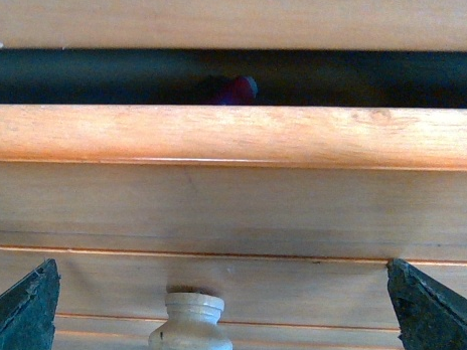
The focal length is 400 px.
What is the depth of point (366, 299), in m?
0.12
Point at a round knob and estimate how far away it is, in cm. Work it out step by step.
Pixel: (190, 331)
Edge pixels: (167, 319), (232, 343)
Apparent size = √((232 − 167)² + (343 − 319)²) = 69 px
Actual size ≈ 2.1 cm
Depth = focal length × actual size / apparent size = 400 × 2.1 / 69 = 12.2 cm
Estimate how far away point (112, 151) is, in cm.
6.8
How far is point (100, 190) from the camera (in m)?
0.08
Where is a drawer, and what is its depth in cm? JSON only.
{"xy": [184, 135], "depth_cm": 6.8}
